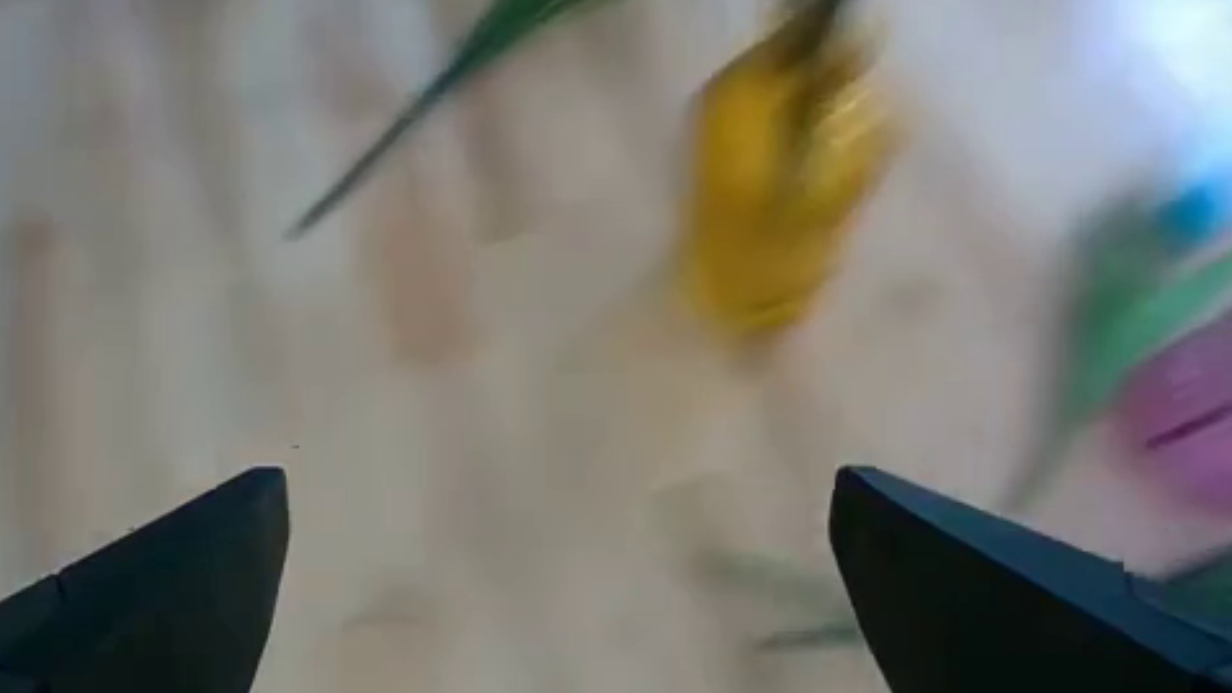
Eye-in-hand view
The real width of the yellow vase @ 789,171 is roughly 2 in.
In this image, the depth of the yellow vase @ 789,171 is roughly 10 in.
